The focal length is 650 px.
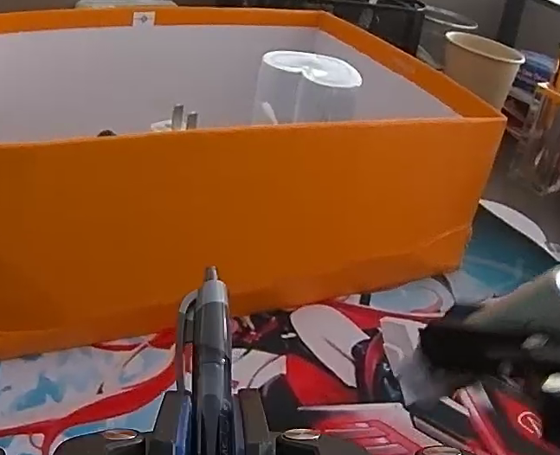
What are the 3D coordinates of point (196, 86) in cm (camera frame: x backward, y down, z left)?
(-45.7, -10.2, 5.9)

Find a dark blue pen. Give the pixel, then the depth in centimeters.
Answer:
[209, 388], 12.6 centimeters

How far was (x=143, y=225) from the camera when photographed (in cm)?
25.6

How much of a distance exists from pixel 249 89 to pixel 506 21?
482 mm

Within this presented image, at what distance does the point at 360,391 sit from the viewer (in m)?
0.291

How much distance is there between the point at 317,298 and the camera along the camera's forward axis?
0.338 meters

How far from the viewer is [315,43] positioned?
0.487m

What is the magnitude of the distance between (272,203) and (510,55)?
0.400m

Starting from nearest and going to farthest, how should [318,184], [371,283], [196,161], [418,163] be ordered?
1. [196,161]
2. [318,184]
3. [418,163]
4. [371,283]

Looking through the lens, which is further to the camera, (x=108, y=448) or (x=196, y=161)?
(x=196, y=161)

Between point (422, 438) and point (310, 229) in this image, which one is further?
point (310, 229)

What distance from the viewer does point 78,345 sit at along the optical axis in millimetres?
278

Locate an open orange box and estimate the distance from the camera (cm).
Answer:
(217, 224), 27.5 cm

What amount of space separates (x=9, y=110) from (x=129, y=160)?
0.669 ft

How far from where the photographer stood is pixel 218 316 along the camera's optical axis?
143 mm

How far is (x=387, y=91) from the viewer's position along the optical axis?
0.430m

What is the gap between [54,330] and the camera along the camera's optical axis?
26.5cm

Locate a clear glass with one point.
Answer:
[308, 86]

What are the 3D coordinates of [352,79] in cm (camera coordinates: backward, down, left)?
(-35.0, -8.2, -4.1)

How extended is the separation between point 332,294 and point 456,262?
9.2 centimetres
